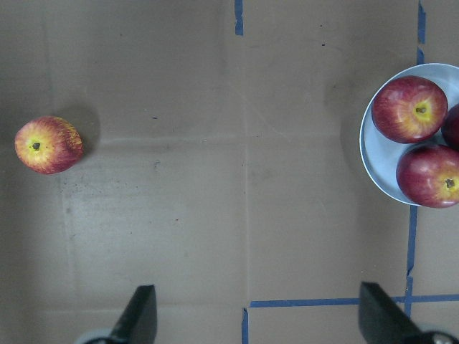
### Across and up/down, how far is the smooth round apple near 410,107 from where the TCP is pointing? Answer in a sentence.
Shift 18.6 centimetres right and 10.9 centimetres up.

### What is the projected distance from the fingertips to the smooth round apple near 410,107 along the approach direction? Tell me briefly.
Approx. 22.4 centimetres.

